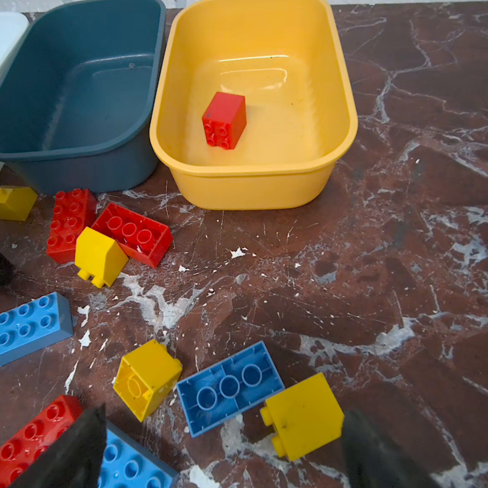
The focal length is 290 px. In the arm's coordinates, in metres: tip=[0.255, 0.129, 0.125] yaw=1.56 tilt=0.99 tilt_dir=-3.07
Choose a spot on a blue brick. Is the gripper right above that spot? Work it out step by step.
Blue brick: pixel (228, 388)
Where the gripper would land: (237, 426)
Gap right in the picture ≈ -0.004 m
Gap up in the picture ≈ 0.020 m
Picture right, in the arm's axes = (cos(yaw), sin(yaw)) = (cos(1.56), sin(1.56)) = (0.011, 1.000)
Picture up, in the arm's axes = (-sin(yaw), cos(yaw)) = (-1.000, 0.011)
Move = gap right * picture right + gap up * picture up = -0.004 * (0.011, 1.000) + 0.020 * (-1.000, 0.011) = (-0.020, -0.004) m
Target = tip + move = (0.255, 0.129) + (-0.020, -0.004) = (0.235, 0.125) m
Distance to move = sqrt((-0.020)^2 + (-0.004)^2) = 0.02040 m
Lined up (within 0.02 m)? 0.02040 >= 0.02, so no
